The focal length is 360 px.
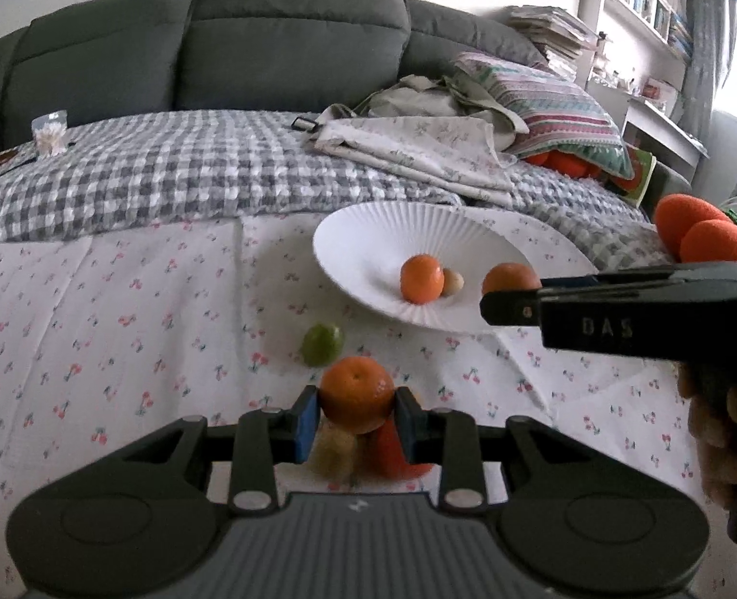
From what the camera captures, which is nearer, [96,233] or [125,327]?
[125,327]

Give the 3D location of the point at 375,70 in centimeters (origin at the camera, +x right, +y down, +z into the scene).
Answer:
(2.3, -59.0, 79.3)

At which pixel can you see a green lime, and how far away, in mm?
(321, 344), 244 mm

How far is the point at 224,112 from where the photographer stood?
70.5cm

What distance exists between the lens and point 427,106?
66.8cm

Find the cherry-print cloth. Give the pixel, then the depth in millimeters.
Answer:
[121,323], 250 millimeters

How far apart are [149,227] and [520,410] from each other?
42.1 centimetres

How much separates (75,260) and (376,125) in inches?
21.19

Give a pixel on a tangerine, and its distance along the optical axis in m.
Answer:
(358, 393), 0.141 m

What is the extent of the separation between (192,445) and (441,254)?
0.340 meters

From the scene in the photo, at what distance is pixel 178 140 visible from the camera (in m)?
0.445

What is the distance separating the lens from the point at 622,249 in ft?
1.290

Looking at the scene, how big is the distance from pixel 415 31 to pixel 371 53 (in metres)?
0.195

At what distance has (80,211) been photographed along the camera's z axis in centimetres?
32.7

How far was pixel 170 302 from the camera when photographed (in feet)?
0.914

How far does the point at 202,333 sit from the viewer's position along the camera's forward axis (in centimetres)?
25.7

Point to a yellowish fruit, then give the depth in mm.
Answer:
[334,451], 182 mm

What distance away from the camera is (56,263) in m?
0.292

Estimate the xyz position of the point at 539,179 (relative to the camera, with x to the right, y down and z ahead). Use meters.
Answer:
(0.321, -0.226, 0.593)

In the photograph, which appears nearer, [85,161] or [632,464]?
[632,464]
